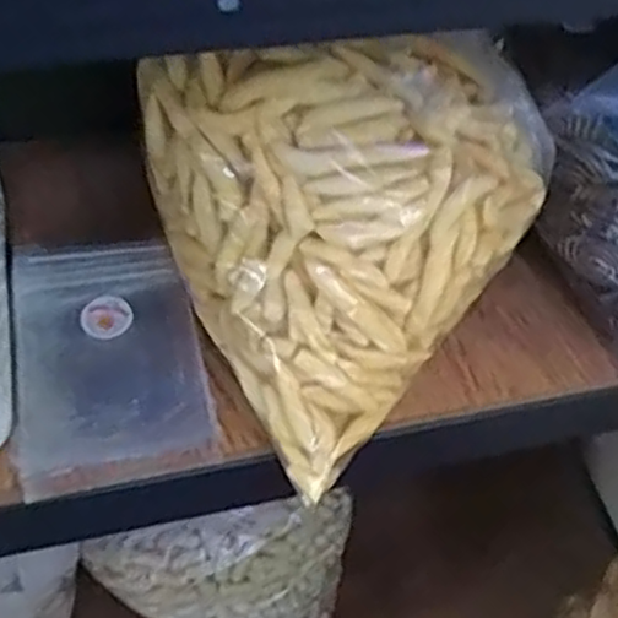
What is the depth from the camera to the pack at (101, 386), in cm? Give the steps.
Edge pixels: (112, 245), (112, 484)
Real size across the line of sight ≈ 13.8 cm
Size in the image = 484 - 245 = 239 px
Focal length ≈ 840 px
Depth = focal length × real size / size in the image = 840 × 13.8 / 239 = 48.5 cm
